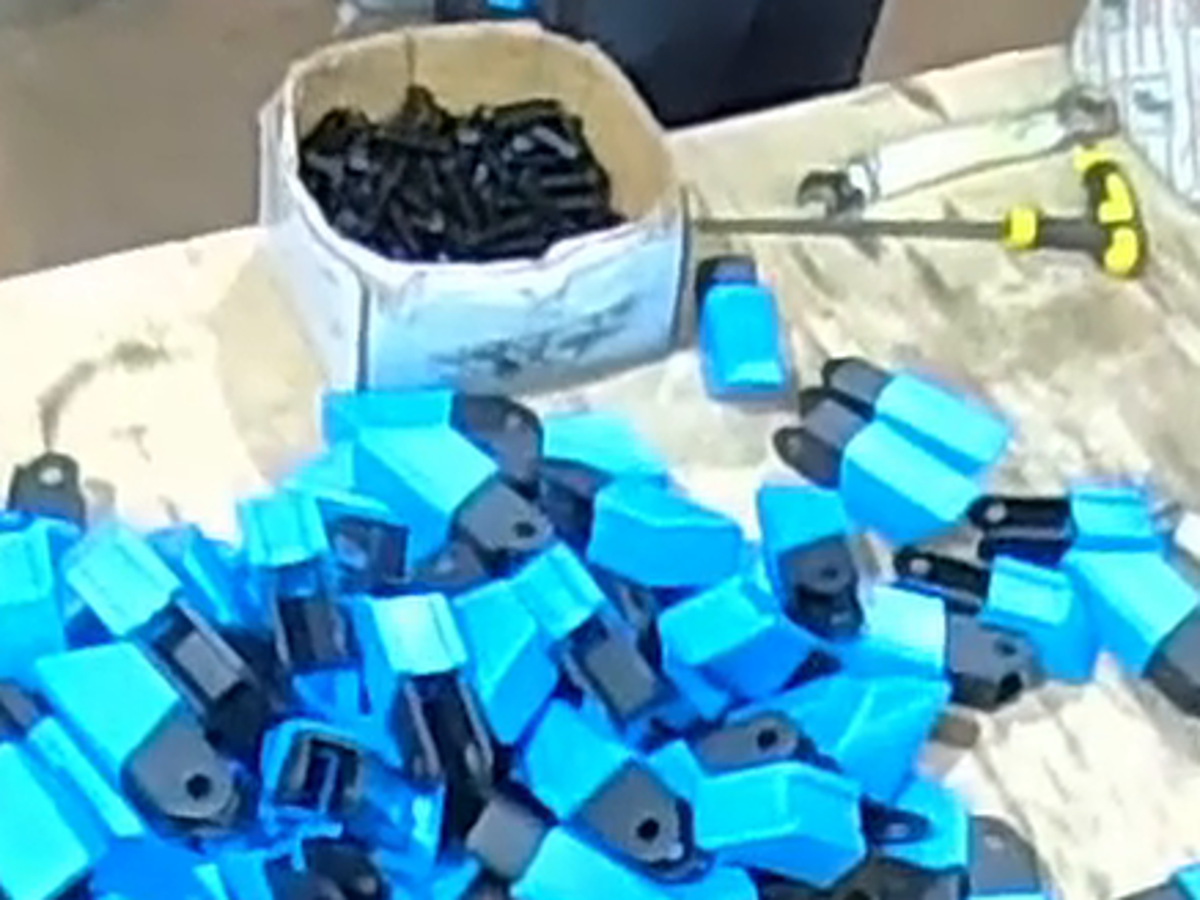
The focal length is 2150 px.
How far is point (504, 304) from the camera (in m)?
0.890
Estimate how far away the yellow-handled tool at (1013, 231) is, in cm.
99.4
